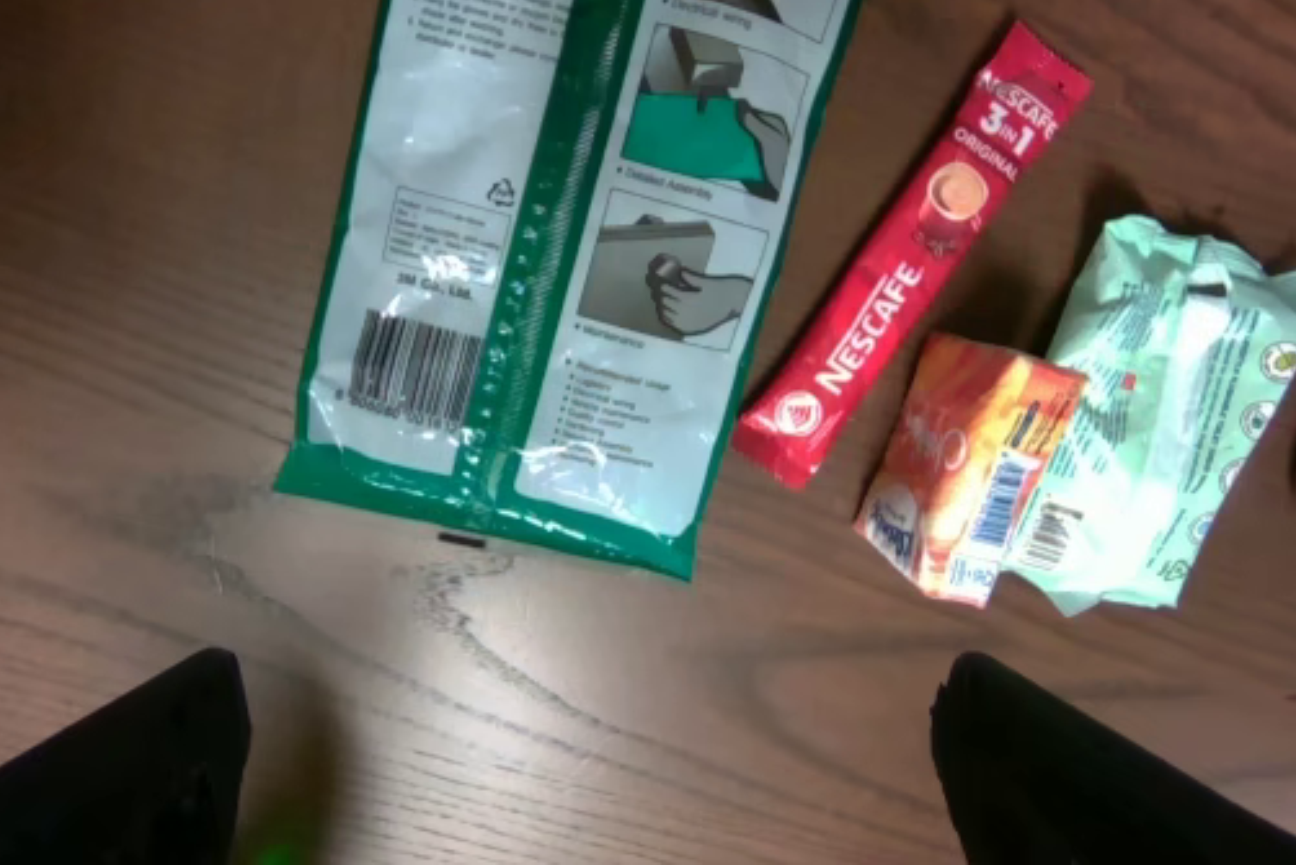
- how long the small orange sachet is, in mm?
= 71
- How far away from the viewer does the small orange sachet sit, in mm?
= 232
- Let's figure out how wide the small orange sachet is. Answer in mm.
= 46
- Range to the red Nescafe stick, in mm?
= 253
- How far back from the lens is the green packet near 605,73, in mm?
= 239
